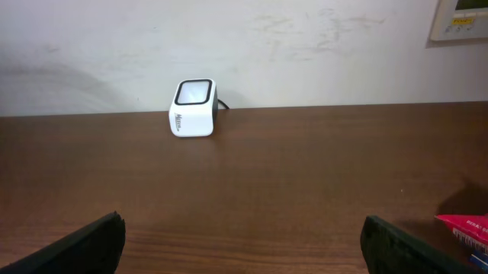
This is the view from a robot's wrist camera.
the packet near (x=465, y=225) depth from viewpoint ... 226 millimetres
the packet near (x=465, y=225) lateral position vs fingertips ... right by 205 millimetres
